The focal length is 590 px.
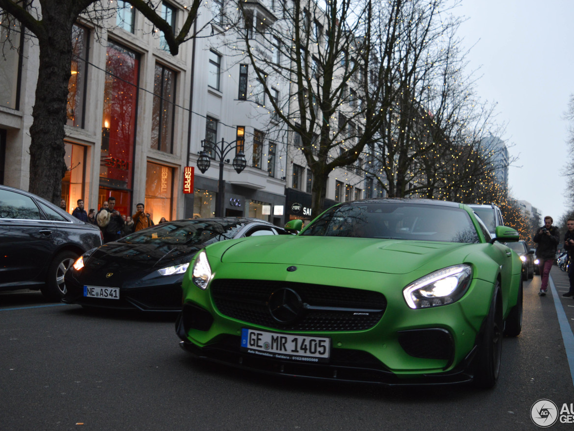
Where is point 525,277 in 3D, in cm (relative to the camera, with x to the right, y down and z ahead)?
(823, 213, 2018)

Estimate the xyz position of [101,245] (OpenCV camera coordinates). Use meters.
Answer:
(-2.63, 0.42, 8.32)

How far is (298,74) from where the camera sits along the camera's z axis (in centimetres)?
1850

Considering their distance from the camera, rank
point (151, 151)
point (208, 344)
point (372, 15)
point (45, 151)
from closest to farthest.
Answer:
point (208, 344), point (45, 151), point (372, 15), point (151, 151)

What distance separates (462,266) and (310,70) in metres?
31.2

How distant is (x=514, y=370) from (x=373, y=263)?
1.85 metres

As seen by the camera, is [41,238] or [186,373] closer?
[186,373]

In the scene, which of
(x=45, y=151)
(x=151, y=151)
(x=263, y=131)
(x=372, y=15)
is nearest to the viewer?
(x=45, y=151)

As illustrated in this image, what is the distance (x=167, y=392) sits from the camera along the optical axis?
3.54 m

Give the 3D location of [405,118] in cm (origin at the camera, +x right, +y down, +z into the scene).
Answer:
(512, -417, 2521)

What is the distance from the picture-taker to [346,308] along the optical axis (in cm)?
352

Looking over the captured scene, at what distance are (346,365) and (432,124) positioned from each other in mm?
25595

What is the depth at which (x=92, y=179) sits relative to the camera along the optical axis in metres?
20.8

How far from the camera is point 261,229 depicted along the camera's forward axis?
8025 millimetres

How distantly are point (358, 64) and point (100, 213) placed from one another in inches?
359

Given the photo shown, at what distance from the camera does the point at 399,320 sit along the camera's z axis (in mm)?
3409

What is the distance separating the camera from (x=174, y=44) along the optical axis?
43.1ft

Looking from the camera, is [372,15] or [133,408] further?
[372,15]

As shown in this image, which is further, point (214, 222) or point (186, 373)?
point (214, 222)

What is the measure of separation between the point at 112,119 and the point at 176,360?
1920 centimetres

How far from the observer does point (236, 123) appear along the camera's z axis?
30514 mm

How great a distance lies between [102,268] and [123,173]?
1702cm

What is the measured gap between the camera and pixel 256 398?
11.4 feet
